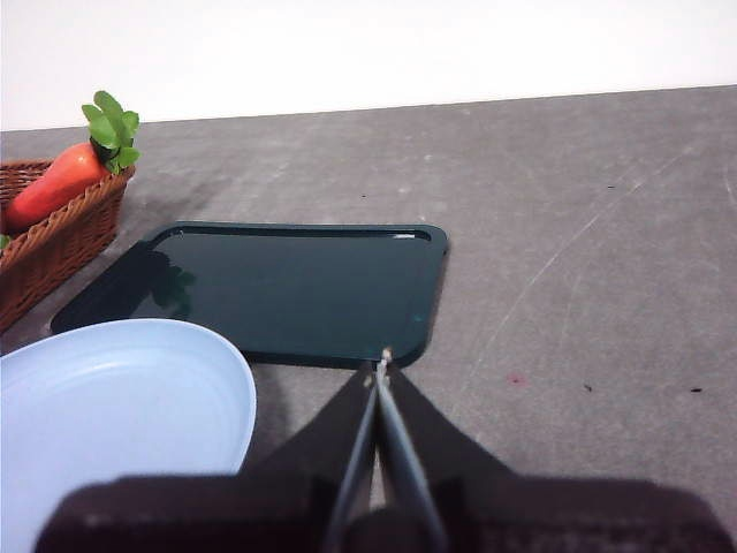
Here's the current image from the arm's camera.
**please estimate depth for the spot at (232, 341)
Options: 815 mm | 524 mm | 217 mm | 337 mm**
337 mm

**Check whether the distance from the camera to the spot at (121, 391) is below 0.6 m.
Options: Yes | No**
Yes

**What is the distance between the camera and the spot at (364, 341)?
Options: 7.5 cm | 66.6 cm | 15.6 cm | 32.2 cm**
32.2 cm

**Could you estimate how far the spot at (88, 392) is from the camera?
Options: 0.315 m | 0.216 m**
0.315 m

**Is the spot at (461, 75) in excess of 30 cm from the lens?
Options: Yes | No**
Yes

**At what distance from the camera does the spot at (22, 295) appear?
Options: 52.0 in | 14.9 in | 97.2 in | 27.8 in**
14.9 in

